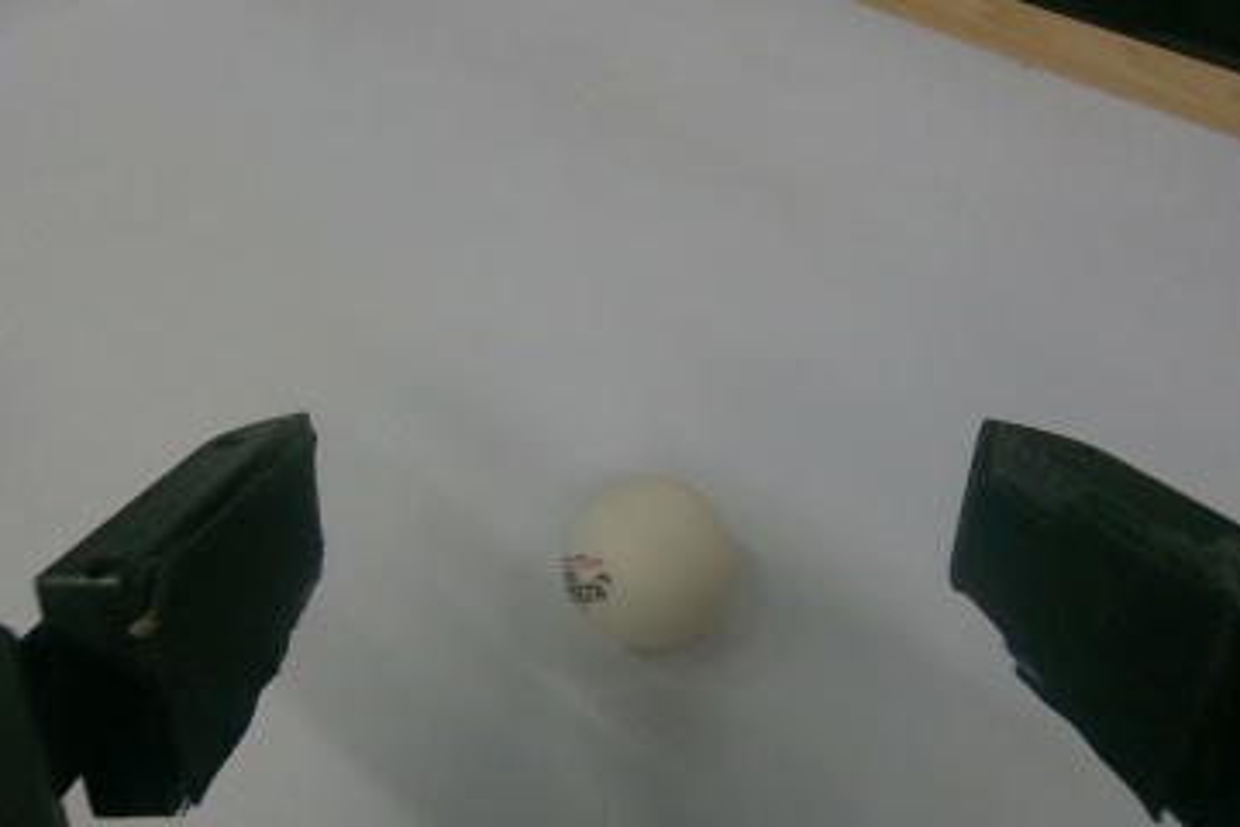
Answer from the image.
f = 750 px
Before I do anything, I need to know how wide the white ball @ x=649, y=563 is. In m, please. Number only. 0.039
